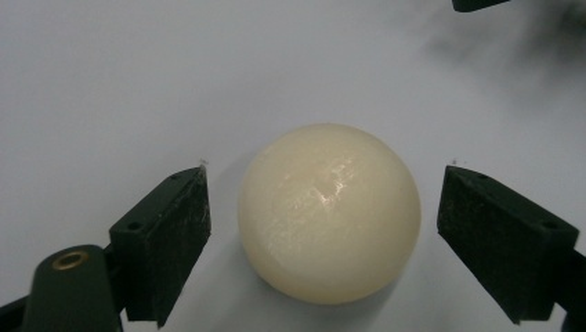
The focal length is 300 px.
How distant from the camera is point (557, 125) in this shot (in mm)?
164

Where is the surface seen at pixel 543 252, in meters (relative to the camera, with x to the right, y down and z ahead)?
(0.052, 0.018, 0.062)

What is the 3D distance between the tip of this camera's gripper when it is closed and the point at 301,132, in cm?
2.3

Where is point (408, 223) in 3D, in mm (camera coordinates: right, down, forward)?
(40, 20, 103)

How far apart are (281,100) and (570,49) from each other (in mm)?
192

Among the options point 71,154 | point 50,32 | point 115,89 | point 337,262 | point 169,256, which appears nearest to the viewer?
point 169,256

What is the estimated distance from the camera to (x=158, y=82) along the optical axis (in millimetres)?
176

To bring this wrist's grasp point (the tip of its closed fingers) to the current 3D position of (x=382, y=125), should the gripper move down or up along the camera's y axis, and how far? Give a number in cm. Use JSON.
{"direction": "up", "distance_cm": 3.0}

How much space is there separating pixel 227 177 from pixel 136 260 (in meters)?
0.083

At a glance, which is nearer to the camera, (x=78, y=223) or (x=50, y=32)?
(x=78, y=223)

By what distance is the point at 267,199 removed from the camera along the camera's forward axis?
10.3 centimetres

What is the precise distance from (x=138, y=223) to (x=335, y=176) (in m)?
0.063

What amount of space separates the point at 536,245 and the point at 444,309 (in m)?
0.069

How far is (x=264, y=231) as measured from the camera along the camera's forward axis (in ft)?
0.327

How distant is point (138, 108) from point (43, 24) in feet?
0.357

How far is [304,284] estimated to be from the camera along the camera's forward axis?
9.6 centimetres

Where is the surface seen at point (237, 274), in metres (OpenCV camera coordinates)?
(-0.023, 0.045, 0.124)

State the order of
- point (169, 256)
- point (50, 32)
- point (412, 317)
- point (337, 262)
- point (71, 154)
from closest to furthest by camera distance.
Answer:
1. point (169, 256)
2. point (337, 262)
3. point (412, 317)
4. point (71, 154)
5. point (50, 32)

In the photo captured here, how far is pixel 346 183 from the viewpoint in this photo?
4.09 inches

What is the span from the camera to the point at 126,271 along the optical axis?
0.213ft

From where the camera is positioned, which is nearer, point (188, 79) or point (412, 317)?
point (412, 317)

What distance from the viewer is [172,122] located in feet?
0.530

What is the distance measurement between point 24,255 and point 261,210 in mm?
109

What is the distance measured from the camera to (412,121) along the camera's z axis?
16.4 cm

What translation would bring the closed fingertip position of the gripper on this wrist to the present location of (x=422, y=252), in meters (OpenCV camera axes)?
(0.047, 0.030, 0.016)

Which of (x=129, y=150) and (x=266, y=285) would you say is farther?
(x=129, y=150)

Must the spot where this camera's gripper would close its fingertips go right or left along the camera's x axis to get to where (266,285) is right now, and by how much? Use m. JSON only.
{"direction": "left", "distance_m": 0.021}
